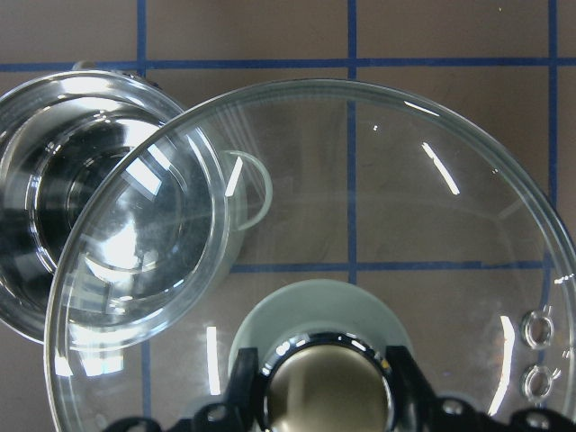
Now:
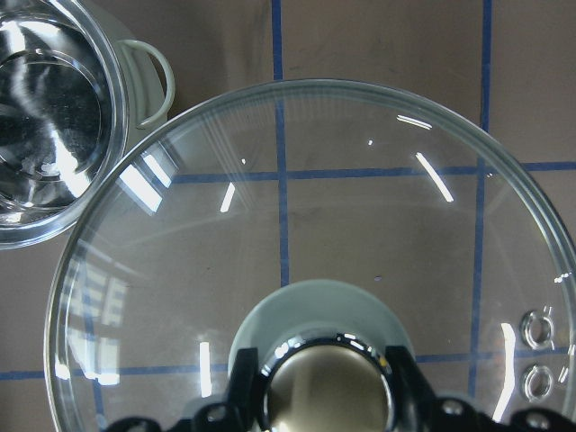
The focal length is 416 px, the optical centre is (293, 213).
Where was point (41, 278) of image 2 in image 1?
hidden
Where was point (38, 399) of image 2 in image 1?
out of view
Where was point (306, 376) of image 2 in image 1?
moved
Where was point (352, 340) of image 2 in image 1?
moved
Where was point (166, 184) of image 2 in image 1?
hidden
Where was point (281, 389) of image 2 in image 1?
moved
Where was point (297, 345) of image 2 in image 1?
moved
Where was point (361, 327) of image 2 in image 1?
moved
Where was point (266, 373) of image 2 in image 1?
moved
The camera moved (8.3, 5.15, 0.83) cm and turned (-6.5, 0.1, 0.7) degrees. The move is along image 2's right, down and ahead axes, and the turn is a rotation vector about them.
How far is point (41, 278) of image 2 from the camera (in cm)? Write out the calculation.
Same point in image 1: hidden, so can't triangulate
Depth: about 49.3 cm
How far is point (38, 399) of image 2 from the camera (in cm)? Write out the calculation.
Same point in image 1: out of view, so can't triangulate
Depth: about 51.6 cm
